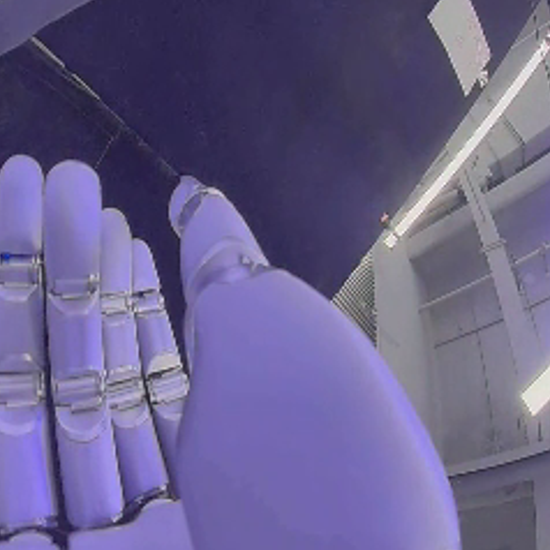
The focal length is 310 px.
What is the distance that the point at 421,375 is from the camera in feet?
8.202

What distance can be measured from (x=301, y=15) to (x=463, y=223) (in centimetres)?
283.5

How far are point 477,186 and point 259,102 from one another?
7.978 ft

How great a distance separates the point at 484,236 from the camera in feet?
7.435

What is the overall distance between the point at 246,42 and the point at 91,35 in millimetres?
448

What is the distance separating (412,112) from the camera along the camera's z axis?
1057 millimetres

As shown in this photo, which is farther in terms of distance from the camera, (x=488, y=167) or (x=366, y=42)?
(x=488, y=167)

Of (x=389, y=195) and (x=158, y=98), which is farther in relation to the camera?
(x=389, y=195)

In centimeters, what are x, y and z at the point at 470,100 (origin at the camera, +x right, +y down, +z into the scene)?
(79.2, -56.4, 107.2)

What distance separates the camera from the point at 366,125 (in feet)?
3.412

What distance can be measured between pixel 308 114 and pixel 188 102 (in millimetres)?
381

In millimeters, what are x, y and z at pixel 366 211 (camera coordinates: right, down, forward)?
(354, -198, 1185)

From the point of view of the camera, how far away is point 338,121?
1.011m

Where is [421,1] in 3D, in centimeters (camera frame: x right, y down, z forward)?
(52.9, -76.2, 88.9)

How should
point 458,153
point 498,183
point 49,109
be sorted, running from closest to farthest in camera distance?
point 49,109
point 458,153
point 498,183

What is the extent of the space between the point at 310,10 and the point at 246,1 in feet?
0.651

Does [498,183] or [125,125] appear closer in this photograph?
[125,125]

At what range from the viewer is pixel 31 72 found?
61.3cm

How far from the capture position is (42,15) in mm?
244

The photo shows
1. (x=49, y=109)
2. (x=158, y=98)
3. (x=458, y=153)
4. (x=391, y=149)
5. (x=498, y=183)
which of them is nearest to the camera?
(x=49, y=109)

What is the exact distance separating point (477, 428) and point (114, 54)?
2.950 meters

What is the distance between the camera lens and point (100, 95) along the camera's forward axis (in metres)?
0.769

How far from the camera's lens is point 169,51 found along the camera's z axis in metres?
0.784
